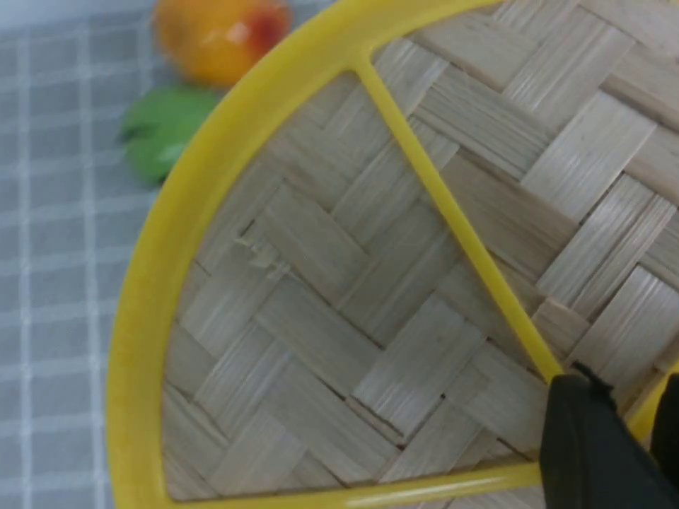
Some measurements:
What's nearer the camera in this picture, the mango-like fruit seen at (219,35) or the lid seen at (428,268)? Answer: the lid
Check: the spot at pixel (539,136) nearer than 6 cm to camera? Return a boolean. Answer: false
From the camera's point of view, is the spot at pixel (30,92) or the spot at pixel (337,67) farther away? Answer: the spot at pixel (30,92)
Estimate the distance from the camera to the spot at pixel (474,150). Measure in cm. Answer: 15.1 cm
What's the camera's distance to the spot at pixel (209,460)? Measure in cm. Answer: 15.6 cm
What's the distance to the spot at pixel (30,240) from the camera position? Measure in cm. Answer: 46.8 cm
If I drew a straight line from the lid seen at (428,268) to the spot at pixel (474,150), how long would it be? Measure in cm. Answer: 3.0 cm
